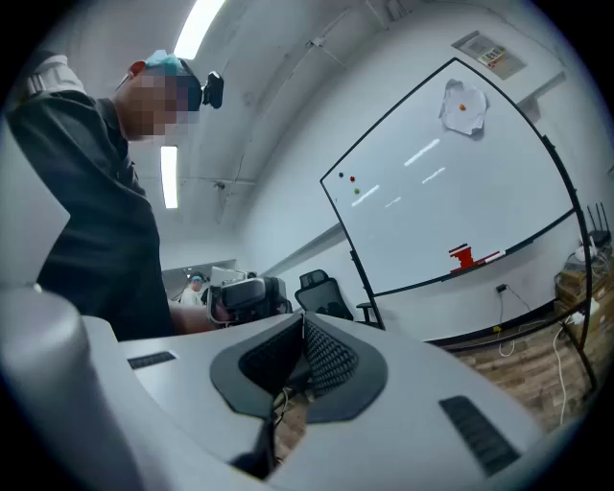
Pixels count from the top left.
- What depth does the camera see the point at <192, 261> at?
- In this image, the depth of the point at <192, 261> is roughly 2.53 meters.
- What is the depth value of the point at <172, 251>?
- The depth of the point at <172, 251> is 2.31 meters.
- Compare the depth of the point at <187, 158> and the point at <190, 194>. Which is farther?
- Of the point at <187, 158> and the point at <190, 194>, the one sitting further away is the point at <190, 194>.
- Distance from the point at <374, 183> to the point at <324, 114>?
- The direct distance between the point at <324, 114> and the point at <374, 183> works out to 1.27 meters.
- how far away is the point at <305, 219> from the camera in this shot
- From the viewpoint of this photo, the point at <305, 219> is 1.68 meters away.
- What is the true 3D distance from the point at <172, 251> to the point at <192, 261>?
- The distance separating the point at <172, 251> and the point at <192, 261> is roughly 0.47 meters.
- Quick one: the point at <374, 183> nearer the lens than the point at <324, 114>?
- Yes
